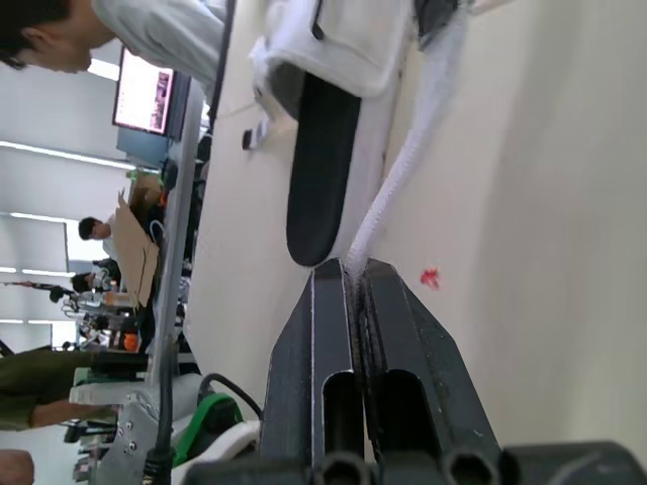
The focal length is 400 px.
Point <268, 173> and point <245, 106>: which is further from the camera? point <245, 106>
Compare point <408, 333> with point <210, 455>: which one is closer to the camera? point <408, 333>
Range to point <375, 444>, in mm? 64 millimeters
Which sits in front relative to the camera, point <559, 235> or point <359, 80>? point <559, 235>
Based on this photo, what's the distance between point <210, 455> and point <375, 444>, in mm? 164 millimeters
